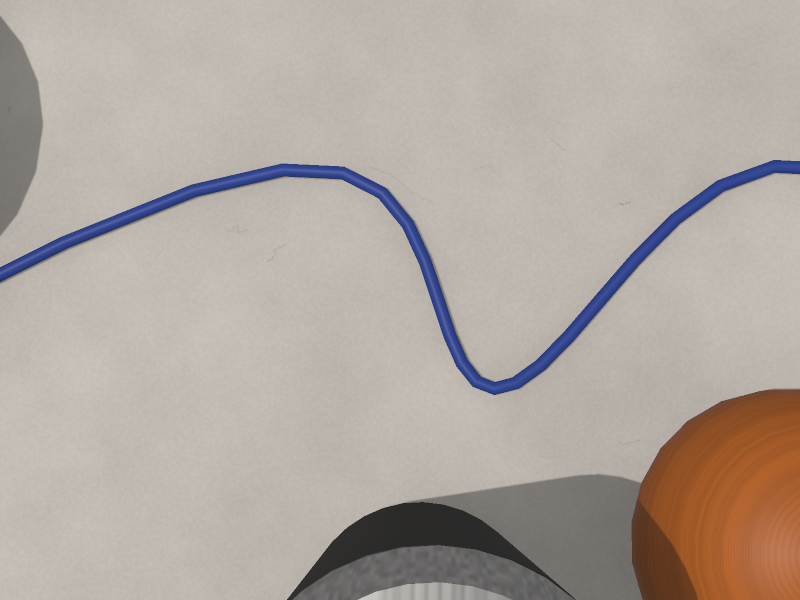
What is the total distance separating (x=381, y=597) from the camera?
14.4cm

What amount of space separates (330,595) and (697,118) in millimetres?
182

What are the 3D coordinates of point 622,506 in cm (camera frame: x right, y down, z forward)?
(5.2, 4.8, 27.7)

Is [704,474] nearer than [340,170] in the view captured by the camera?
Yes

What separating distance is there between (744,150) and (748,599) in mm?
115

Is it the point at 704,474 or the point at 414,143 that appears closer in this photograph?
the point at 704,474

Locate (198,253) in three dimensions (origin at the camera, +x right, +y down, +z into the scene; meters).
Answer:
(-0.048, -0.011, 0.285)

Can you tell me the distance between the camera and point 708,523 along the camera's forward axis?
22.6cm

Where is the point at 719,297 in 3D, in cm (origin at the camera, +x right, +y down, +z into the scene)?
(7.6, -0.1, 28.3)

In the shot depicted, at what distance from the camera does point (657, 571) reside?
235 mm

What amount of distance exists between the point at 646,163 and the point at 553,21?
42 mm

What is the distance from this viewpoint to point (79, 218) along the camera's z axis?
11.25 inches

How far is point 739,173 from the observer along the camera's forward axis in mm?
284

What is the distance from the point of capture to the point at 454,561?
146 mm

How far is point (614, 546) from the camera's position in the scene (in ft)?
0.905

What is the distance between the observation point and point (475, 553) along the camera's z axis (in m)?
0.148

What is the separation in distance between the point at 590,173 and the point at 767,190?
42 mm

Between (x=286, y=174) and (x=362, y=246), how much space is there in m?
0.025

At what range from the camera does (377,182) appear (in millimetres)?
287

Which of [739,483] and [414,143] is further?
[414,143]
